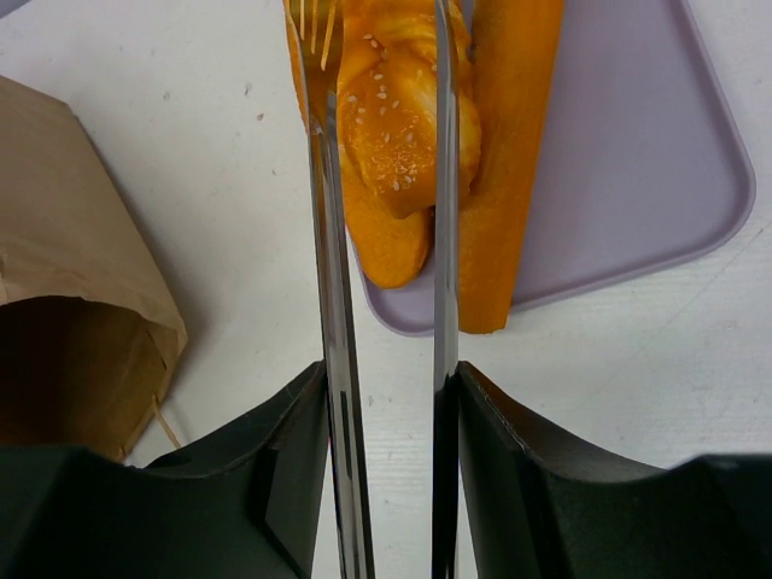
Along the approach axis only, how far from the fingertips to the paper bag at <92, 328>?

17.2 cm

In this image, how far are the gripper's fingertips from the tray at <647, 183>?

19.3 cm

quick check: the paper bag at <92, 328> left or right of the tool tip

left

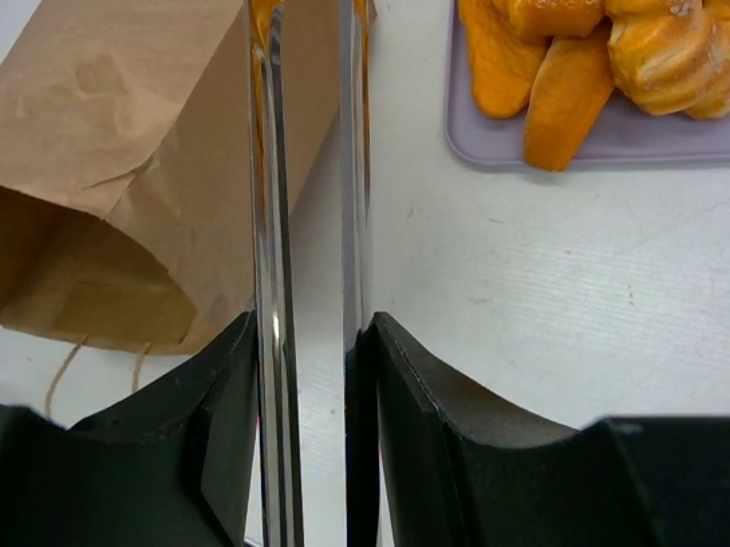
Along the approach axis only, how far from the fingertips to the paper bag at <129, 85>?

13.4 cm

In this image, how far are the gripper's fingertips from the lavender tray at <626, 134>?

30.1 cm

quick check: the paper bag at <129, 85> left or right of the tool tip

left

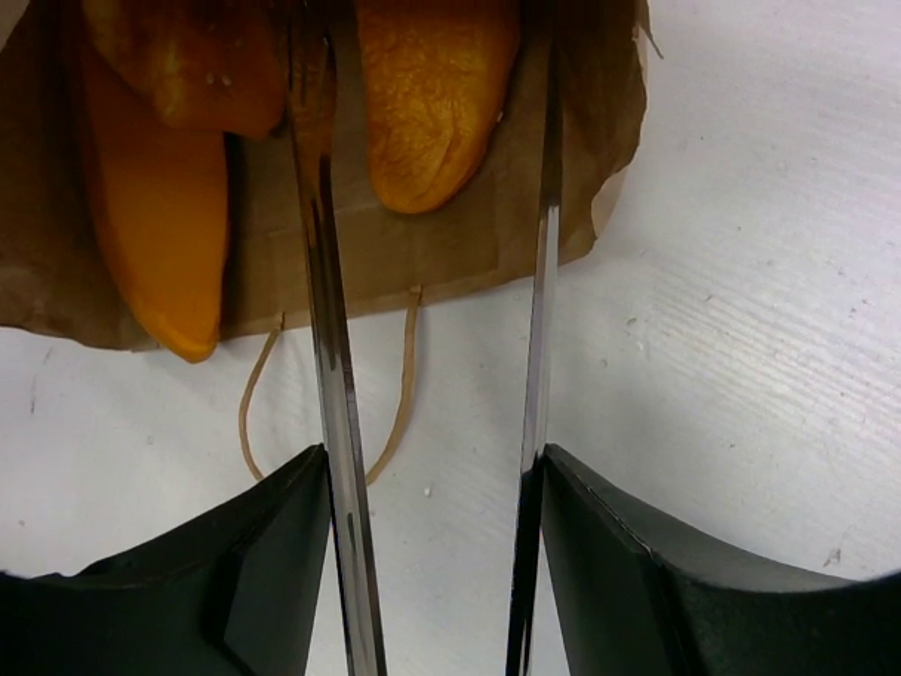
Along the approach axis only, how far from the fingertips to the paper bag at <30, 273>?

8.7 cm

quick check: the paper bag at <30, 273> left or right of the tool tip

left

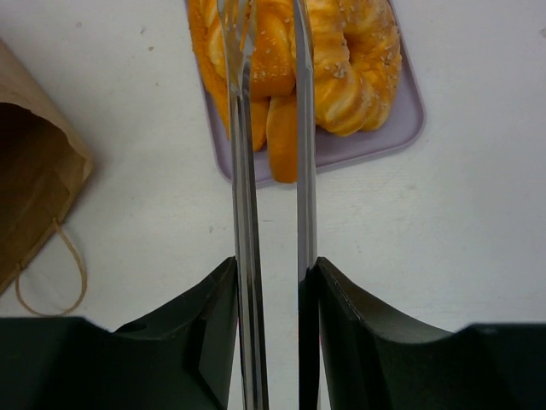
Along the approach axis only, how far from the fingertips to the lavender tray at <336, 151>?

19.0 cm

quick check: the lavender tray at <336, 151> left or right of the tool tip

right

